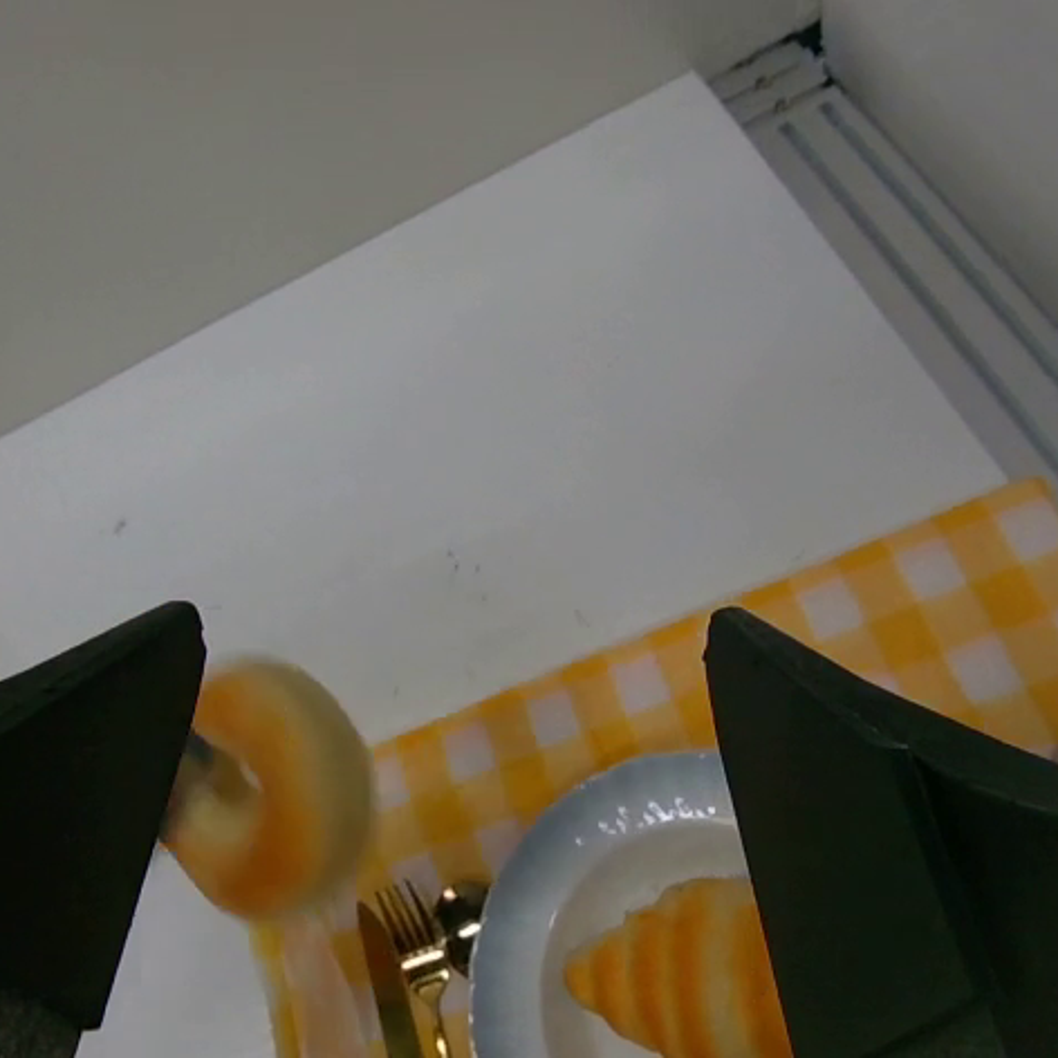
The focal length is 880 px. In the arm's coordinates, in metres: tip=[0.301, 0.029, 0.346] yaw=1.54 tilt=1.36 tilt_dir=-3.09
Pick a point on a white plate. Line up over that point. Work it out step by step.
White plate: pixel (651, 823)
Going straight down, the gripper lands at: (714, 840)
Offset right in the image ~ -0.027 m
Offset up in the image ~ 0.008 m
Image right, in the arm's axes = (cos(yaw), sin(yaw)) = (cos(1.54), sin(1.54)) = (0.031, 1.000)
Image up, in the arm's axes = (-sin(yaw), cos(yaw)) = (-1.000, 0.031)
Move = offset right * image right + offset up * image up = -0.027 * (0.031, 1.000) + 0.008 * (-1.000, 0.031) = (-0.009, -0.027) m
Goal = tip + move = (0.301, 0.029) + (-0.009, -0.027) = (0.292, 0.002) m
Length of the move = sqrt((-0.009)**2 + (-0.027)**2) = 0.028 m
Lined up already (within 0.02 m)? 0.028 >= 0.02, so no
